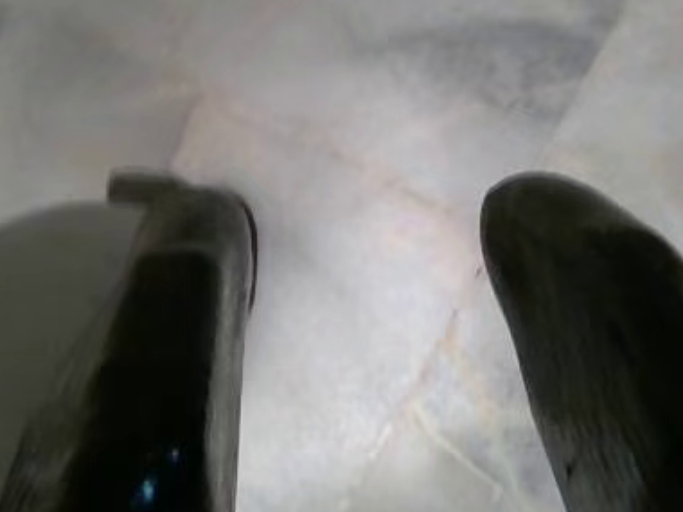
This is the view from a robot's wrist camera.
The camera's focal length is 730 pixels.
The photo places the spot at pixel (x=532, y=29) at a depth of 61.2 centimetres.
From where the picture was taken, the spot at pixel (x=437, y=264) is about 63.1 centimetres away.
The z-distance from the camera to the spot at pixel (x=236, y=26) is 59.7 centimetres.
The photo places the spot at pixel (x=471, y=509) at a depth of 65.7 centimetres.
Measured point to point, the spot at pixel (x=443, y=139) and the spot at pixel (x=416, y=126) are 2.5 centimetres apart.
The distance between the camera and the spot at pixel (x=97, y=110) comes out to 60.0 centimetres.
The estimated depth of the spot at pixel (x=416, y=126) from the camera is 61.6 centimetres.
